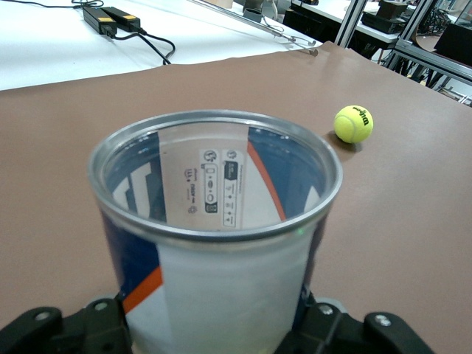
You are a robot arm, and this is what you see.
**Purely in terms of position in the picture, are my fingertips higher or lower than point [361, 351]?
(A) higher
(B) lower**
A

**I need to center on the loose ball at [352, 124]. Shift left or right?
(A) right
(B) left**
A

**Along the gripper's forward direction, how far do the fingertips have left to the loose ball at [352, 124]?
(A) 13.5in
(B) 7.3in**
A

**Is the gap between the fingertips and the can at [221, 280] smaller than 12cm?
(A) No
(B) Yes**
B

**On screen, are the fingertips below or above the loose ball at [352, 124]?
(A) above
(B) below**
B

